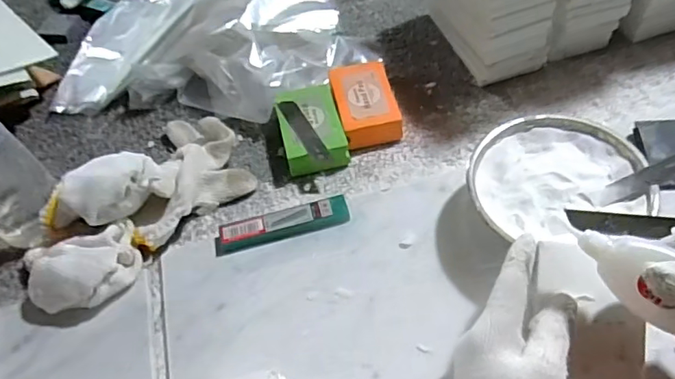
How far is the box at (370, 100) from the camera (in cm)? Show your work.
Edge pixels: (354, 64), (378, 146)
Real span ≈ 8.9 cm
Span in pixels = √((378 − 354)² + (146 − 64)²) = 85 px
Focal length ≈ 530 px
Distance = focal length × real span ÷ span in pixels = 530 × 8.9 ÷ 85 = 55.5 cm
